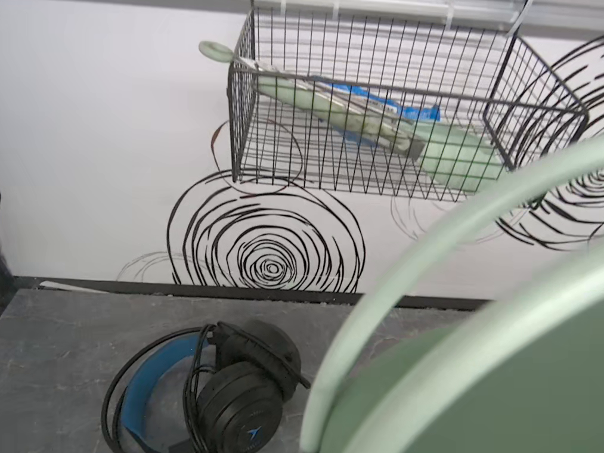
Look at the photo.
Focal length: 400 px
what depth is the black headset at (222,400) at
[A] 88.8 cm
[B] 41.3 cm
[B]
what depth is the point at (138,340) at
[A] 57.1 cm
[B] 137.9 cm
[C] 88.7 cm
[A]
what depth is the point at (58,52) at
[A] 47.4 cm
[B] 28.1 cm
[A]
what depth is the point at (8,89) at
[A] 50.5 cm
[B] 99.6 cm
[A]
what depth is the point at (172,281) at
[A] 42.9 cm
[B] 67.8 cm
[B]
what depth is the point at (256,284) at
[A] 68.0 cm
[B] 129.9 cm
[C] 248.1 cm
[A]
